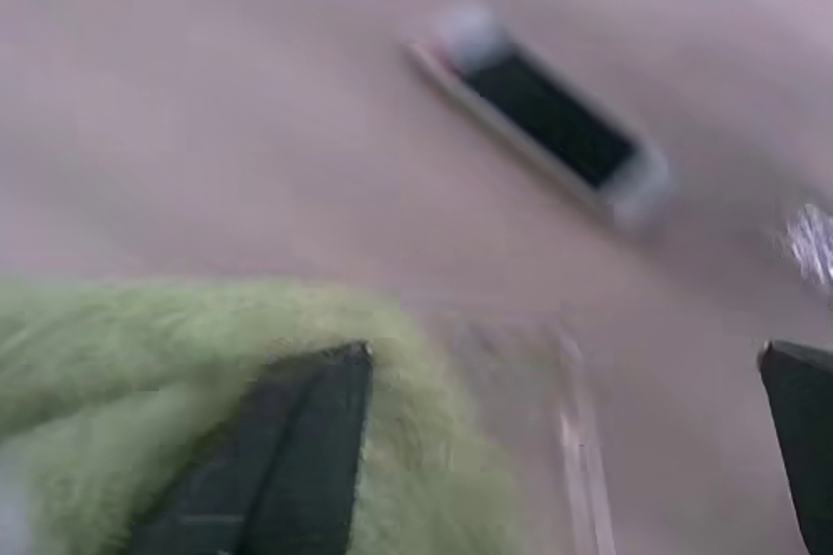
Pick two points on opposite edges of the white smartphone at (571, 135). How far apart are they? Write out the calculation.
Actual span ≈ 12.2 cm
Edges: (433, 22), (663, 211)
Span in pixels = √((663 - 433)² + (211 - 22)²) = 298 px
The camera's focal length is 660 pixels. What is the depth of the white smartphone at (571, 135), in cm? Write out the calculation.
Depth = focal length · actual span / span in pixels = 660 · 12.2 / 298 = 27.0 cm
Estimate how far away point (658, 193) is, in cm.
26.6
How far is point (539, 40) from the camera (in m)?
0.29
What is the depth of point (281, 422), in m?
0.07
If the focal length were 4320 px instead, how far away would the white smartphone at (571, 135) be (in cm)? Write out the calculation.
Depth = focal length · actual span / span in pixels = 4320 · 12.2 / 298 = 176.9 cm
